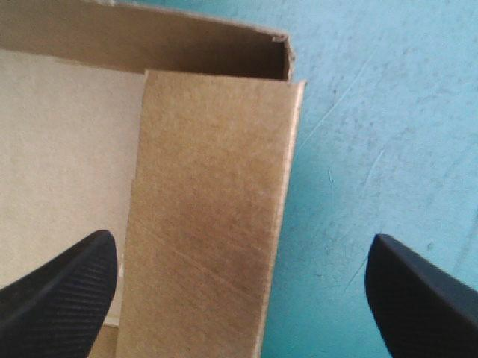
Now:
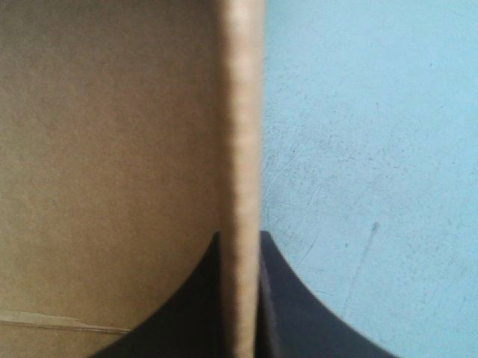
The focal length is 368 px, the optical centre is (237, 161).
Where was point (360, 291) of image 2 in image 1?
hidden
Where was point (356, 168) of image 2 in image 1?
[450, 110]
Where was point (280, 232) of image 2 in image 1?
[317, 233]
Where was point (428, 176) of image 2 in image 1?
out of view
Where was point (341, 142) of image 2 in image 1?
[422, 63]
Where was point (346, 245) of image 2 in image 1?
[431, 245]
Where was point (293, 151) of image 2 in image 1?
[331, 92]
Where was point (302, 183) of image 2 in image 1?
[351, 150]
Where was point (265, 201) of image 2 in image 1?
[289, 186]
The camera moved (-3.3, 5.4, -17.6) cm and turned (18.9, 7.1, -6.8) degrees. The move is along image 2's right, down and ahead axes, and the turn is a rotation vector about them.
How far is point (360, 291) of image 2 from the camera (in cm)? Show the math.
Same point in image 1: hidden, so can't triangulate
Depth by eye ≈ 38.3 cm
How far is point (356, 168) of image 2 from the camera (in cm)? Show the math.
Same point in image 1: (450, 110)
Lens distortion: small
Without the rotation = (450, 110) rotated by (-18.9, -7.1, 6.8) degrees = (393, 254)
Parallax in y = 254 - 168 = 86 px
Pixels from centre = 254 - 161 = 93 px
Depth = (focal length × move down - pixels from centre × move ahead) / parallax = (368 × 5.4 - 93 × (-17.6)) / 86 = (1987.2 - (-1636.8)) / 86 = 3624 / 86 = 42.1 cm
